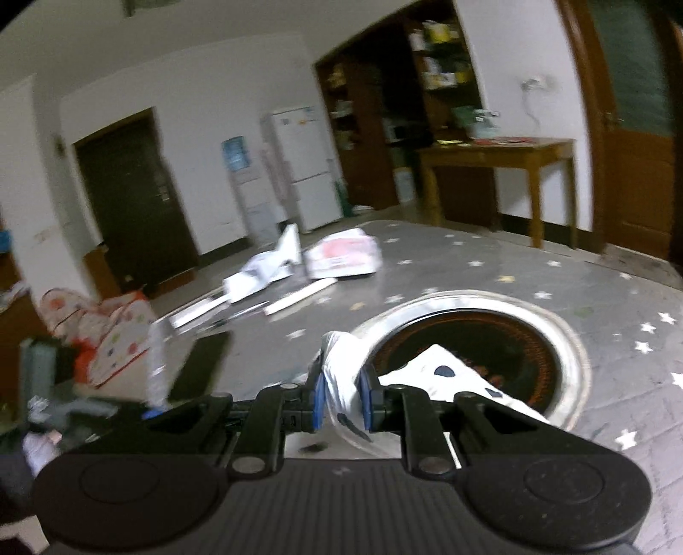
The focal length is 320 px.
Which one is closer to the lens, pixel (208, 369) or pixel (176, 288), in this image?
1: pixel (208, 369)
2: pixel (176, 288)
1
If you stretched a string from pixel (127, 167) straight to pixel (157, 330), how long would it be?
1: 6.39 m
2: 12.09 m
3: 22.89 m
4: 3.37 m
4
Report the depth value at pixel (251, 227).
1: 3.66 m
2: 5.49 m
1
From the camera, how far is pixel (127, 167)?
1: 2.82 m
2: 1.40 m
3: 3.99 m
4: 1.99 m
1
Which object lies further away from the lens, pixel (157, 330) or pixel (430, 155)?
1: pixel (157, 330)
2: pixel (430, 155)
2
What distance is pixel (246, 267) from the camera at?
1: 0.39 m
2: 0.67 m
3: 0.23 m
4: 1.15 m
2
